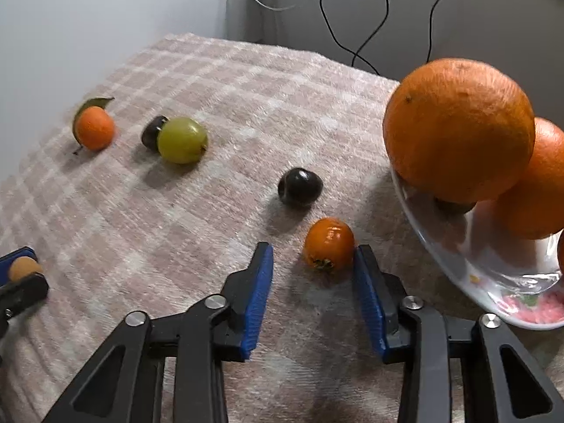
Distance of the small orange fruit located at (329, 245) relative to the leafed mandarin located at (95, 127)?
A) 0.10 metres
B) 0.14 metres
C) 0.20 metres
C)

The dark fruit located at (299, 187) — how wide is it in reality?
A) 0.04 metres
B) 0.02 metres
B)

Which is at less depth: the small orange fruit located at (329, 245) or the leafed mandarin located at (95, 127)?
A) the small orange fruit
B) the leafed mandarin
A)

